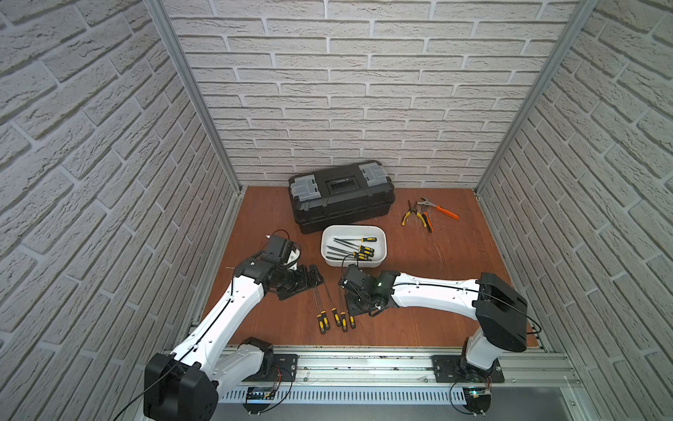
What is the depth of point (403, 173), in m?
1.203
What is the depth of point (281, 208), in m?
1.138
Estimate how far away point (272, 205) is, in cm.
116.6
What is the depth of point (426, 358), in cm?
79.0
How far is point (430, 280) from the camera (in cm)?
54.5
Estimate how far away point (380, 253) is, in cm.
100.2
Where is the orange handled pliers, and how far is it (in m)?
(425, 202), 1.168 m
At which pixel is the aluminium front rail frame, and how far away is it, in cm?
(336, 372), 75.0 cm
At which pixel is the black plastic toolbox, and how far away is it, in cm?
(344, 195), 97.0 cm
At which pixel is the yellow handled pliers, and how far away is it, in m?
(413, 209), 1.147 m
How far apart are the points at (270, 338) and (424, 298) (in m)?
0.539
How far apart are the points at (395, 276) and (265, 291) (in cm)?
29.5
